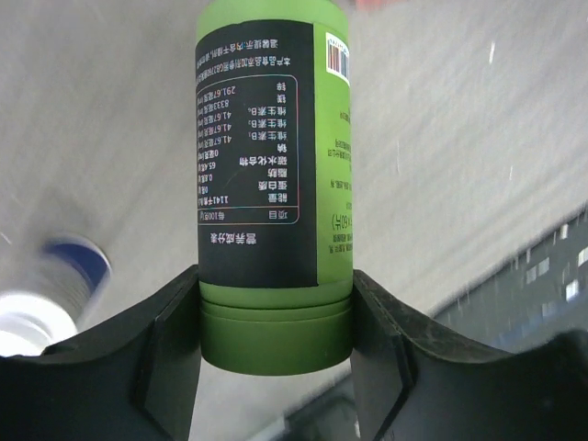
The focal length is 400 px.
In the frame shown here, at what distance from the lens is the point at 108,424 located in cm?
6.3

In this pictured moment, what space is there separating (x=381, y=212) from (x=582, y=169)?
5.06 inches

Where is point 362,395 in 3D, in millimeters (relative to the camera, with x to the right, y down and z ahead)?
(19, 50, 113)

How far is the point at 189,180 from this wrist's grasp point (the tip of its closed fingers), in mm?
132

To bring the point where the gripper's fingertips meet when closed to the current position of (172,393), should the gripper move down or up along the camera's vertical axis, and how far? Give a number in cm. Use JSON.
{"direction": "down", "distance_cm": 2.4}

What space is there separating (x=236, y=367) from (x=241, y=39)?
0.092 meters

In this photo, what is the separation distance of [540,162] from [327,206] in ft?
0.670

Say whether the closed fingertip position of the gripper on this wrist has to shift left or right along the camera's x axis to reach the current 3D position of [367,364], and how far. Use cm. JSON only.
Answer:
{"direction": "right", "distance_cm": 2.7}

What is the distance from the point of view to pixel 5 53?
0.213 m

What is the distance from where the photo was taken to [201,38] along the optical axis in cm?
12.1

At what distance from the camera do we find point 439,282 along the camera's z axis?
1.010 ft

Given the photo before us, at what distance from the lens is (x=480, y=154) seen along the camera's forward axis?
25.1cm

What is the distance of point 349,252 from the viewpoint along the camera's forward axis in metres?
0.126

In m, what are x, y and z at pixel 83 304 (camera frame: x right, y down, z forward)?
(-0.137, 0.054, 0.252)

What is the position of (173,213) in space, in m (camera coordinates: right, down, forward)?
(-0.083, -0.005, 0.271)

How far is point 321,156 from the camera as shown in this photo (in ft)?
0.373

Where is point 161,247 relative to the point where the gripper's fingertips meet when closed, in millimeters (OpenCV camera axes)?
(-89, 1, 137)

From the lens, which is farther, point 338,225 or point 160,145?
point 160,145

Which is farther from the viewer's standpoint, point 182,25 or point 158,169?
point 158,169

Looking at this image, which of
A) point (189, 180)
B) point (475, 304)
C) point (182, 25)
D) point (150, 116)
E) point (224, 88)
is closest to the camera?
point (224, 88)

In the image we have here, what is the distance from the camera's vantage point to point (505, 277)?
0.304 m

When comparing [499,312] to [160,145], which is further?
[499,312]

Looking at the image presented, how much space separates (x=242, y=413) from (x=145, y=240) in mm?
225

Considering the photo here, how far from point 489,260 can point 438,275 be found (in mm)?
37

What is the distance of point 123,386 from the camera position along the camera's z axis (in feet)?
0.221

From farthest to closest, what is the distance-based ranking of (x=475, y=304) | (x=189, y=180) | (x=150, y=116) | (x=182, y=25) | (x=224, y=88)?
(x=475, y=304) → (x=189, y=180) → (x=150, y=116) → (x=182, y=25) → (x=224, y=88)

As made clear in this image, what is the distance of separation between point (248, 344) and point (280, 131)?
5.9 centimetres
